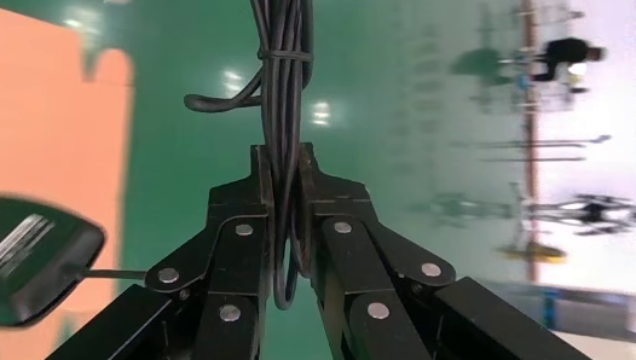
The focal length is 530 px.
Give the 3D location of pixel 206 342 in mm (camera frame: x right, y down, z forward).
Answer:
(-18, 26, 83)

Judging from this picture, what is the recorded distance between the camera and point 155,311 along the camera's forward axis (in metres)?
0.090

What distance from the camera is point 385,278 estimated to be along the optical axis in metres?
0.101

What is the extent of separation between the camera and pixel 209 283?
9.7 cm

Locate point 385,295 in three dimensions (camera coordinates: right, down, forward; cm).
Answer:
(1.1, 2.0, 9.6)

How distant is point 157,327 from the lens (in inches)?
3.55

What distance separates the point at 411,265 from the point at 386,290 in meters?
0.012

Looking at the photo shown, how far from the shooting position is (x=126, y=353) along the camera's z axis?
8.3cm

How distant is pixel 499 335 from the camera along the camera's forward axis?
9.0 cm

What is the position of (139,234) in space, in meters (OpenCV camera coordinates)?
(-0.236, 0.073, 0.676)

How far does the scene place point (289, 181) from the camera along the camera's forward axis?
5.70 inches

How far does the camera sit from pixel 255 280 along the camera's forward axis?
9.9 cm

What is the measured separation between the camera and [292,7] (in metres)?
0.135
